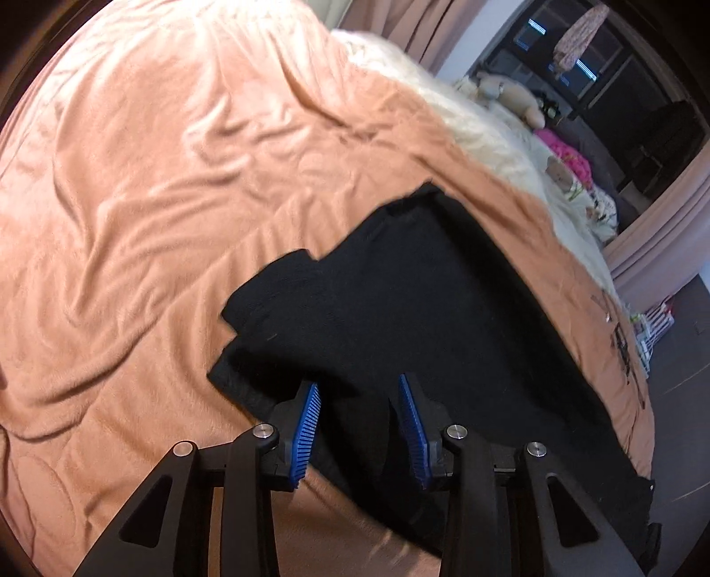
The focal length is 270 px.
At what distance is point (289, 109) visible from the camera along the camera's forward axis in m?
0.261

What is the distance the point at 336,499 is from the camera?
0.386 feet

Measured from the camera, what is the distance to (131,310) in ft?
0.402

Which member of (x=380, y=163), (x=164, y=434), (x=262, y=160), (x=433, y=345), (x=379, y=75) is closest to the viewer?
(x=164, y=434)

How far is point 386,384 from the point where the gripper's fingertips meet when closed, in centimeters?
2.8

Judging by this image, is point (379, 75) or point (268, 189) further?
point (379, 75)

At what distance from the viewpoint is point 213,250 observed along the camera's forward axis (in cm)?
17.0

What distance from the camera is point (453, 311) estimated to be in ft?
0.647

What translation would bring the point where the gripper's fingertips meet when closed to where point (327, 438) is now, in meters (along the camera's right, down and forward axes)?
(-0.015, 0.035, 0.000)

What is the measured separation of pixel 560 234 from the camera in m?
0.556

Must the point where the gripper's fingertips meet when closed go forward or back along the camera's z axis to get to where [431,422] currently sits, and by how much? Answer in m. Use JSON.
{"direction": "back", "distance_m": 0.052}

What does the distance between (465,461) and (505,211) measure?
43.1 cm

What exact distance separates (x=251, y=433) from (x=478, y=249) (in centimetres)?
20.9

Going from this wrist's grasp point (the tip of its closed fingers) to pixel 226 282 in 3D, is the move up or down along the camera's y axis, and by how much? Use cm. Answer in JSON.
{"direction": "up", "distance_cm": 5.1}

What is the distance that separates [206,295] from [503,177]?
599mm

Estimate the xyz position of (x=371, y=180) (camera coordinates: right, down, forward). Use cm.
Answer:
(1.5, -13.3, 26.6)

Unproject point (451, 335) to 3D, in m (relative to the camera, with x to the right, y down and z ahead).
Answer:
(0.068, 0.021, 0.187)

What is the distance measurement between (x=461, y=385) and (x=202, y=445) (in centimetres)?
16.5

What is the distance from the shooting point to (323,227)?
219 mm

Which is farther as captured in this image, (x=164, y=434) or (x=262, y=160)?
(x=262, y=160)

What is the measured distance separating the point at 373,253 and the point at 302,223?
6.6 cm

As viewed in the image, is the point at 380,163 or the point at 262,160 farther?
the point at 380,163

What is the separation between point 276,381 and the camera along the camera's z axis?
0.129m

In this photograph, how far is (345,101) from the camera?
1.060 feet

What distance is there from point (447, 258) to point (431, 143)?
0.317 m

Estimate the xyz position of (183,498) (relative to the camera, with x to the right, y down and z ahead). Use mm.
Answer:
(-42, 47, 43)

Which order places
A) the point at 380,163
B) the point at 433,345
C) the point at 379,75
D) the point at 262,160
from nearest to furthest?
1. the point at 433,345
2. the point at 262,160
3. the point at 380,163
4. the point at 379,75
